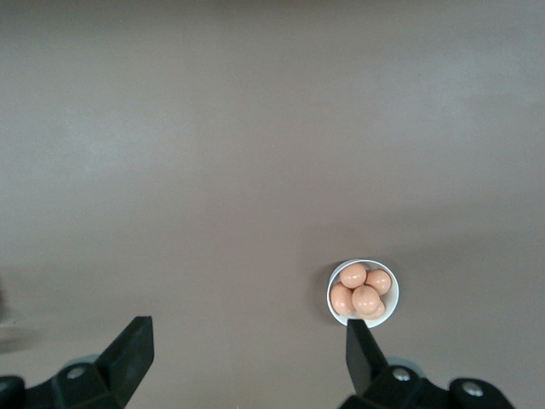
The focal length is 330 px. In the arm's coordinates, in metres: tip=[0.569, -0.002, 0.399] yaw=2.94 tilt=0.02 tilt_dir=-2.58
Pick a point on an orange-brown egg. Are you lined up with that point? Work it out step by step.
Orange-brown egg: at (341, 294)
Where the gripper would land: (262, 217)
Error right in the picture ≈ 0.126 m
Error up in the picture ≈ -0.123 m
Picture right, in the arm's axes = (cos(yaw), sin(yaw)) = (cos(2.94), sin(2.94)) = (-0.980, 0.200)
Picture up, in the arm's axes = (-sin(yaw), cos(yaw)) = (-0.200, -0.980)
Move = error right × picture right + error up × picture up = 0.126 × (-0.980, 0.200) + (-0.123) × (-0.200, -0.980) = (-0.099, 0.146) m
Goal = tip + move = (0.569, -0.002) + (-0.099, 0.146) = (0.470, 0.144) m
Distance to move = √((-0.099)² + 0.146²) = 0.176 m
Lined up (within 0.02 m)? 0.176 ≥ 0.02, so no
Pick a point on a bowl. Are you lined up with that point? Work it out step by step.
Bowl: at (390, 298)
Where the gripper would land: (262, 217)
Error right in the picture ≈ 0.206 m
Error up in the picture ≈ -0.132 m
Picture right, in the arm's axes = (cos(yaw), sin(yaw)) = (cos(2.94), sin(2.94)) = (-0.980, 0.200)
Picture up, in the arm's axes = (-sin(yaw), cos(yaw)) = (-0.200, -0.980)
Move = error right × picture right + error up × picture up = 0.206 × (-0.980, 0.200) + (-0.132) × (-0.200, -0.980) = (-0.175, 0.171) m
Goal = tip + move = (0.569, -0.002) + (-0.175, 0.171) = (0.394, 0.169) m
Distance to move = √((-0.175)² + 0.171²) = 0.245 m
Lined up (within 0.02 m)? 0.245 ≥ 0.02, so no
